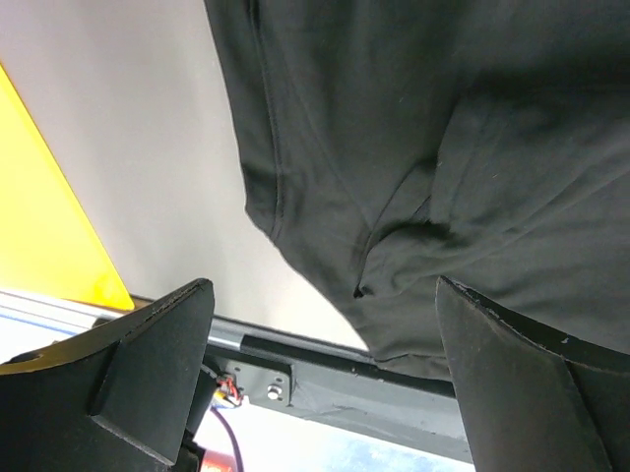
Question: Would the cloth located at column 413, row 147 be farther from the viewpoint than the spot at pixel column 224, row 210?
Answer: no

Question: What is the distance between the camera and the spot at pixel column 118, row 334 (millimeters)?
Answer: 90 millimeters

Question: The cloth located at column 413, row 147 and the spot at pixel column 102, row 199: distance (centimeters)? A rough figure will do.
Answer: 21 centimeters

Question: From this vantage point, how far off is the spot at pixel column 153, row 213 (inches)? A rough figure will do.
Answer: 10 inches

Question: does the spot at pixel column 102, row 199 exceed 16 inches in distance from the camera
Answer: no

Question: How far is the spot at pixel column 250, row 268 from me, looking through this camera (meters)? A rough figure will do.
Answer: 0.27 meters

